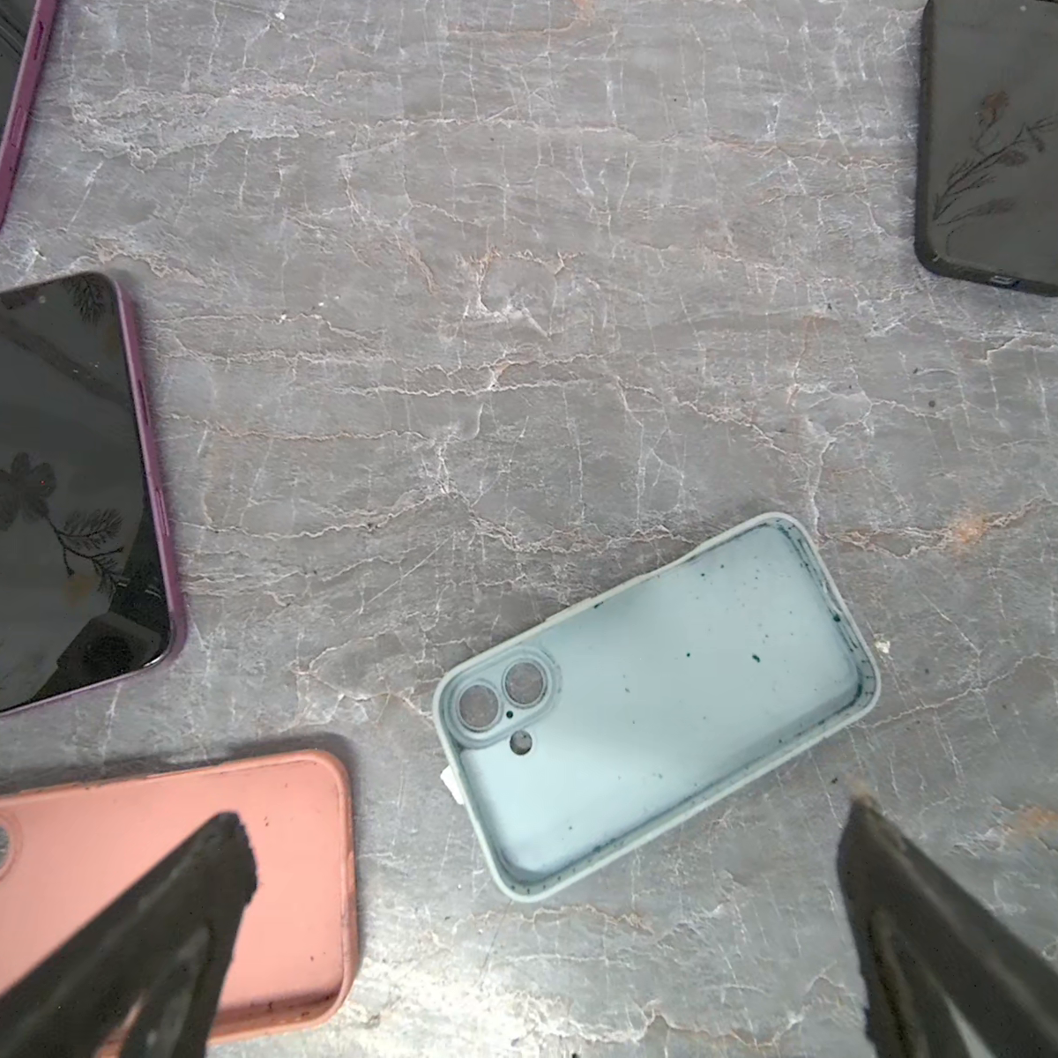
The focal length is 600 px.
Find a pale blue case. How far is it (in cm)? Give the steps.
Location: (663, 677)
Edges: (461, 803), (842, 597)
Size in the image = √((842 − 461)² + (803 − 597)²) = 433 px
True size ≈ 15.4 cm
Depth = focal length × true size ÷ size in the image = 600 × 15.4 ÷ 433 = 21.3 cm
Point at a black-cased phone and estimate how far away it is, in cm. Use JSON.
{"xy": [1001, 146], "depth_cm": 27.4}
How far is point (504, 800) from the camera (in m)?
0.204
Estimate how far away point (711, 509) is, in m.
0.235
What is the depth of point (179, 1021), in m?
0.081
